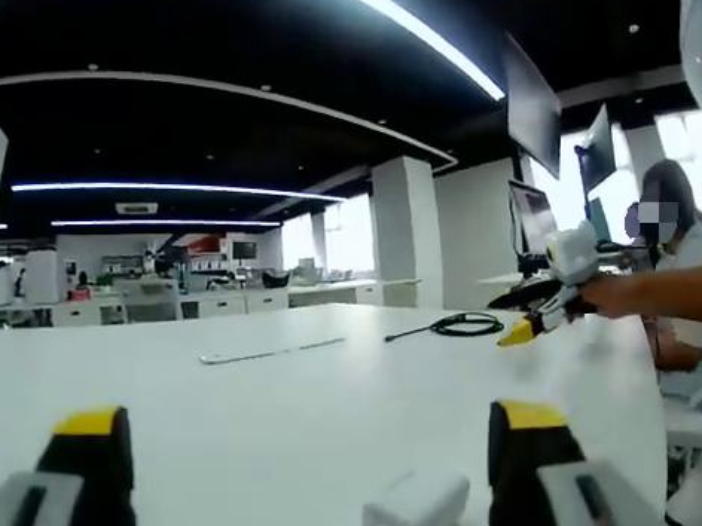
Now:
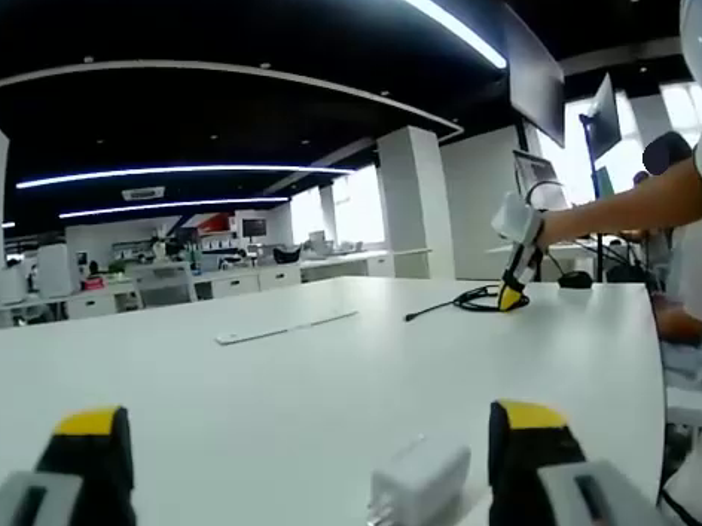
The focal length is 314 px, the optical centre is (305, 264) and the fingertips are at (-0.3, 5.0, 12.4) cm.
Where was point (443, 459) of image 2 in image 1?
[440, 491]
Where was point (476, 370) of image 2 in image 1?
[467, 400]
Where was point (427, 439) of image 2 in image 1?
[420, 471]
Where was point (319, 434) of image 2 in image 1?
[304, 461]
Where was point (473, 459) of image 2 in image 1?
[471, 490]
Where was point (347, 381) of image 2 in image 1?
[335, 407]
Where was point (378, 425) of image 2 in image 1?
[367, 454]
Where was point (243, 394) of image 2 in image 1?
[226, 416]
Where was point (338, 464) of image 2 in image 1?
[324, 493]
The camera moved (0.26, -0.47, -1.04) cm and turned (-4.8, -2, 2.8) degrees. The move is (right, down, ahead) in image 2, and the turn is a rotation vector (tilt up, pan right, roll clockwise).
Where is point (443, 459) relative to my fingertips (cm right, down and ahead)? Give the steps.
Same point in image 1: (440, 491)
Lens distortion: too large to triangulate
Depth ~ 12.0 cm
Right of the camera ~ 6.7 cm
Down from the camera ~ 9.5 cm
Offset = (right, down, depth) - fingertips = (6.7, 9.5, 12.0) - (-0.3, 5.0, 12.4) = (7.0, 4.5, -0.4) cm
Is that point where the fingertips would close? no
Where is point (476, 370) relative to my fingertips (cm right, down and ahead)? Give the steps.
Same point in image 1: (467, 400)
Lens distortion: too large to triangulate
Depth ~ 28.2 cm
Right of the camera ~ 18.1 cm
Down from the camera ~ 11.2 cm
Offset = (right, down, depth) - fingertips = (18.1, 11.2, 28.2) - (-0.3, 5.0, 12.4) = (18.4, 6.2, 15.8) cm
Is that point where the fingertips would close? no
